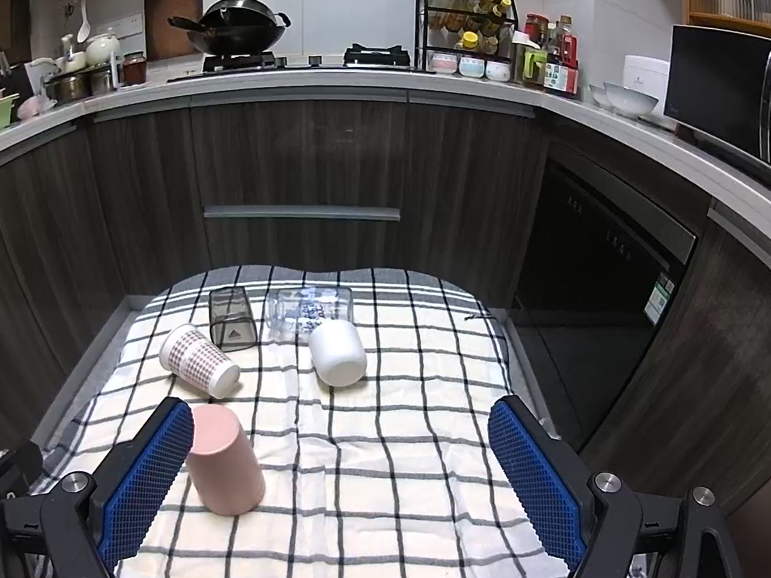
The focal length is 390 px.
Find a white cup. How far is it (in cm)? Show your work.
Location: (336, 347)
Opposite edges: (329, 320), (346, 385)
Size in pixels = sqrt((346 - 329)^2 + (385 - 320)^2) = 67 px
Physical size: about 8.5 cm
Distance from the camera = focal length * physical size / size in pixels = 390 * 8.5 / 67 = 49.5 cm
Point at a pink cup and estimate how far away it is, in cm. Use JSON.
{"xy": [224, 470], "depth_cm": 30.2}
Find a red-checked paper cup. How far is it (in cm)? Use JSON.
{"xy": [189, 353], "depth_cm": 45.4}
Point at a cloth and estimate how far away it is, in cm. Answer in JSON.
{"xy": [389, 538], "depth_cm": 32.2}
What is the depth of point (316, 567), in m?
0.295
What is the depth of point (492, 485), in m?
0.364
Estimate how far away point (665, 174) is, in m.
0.459
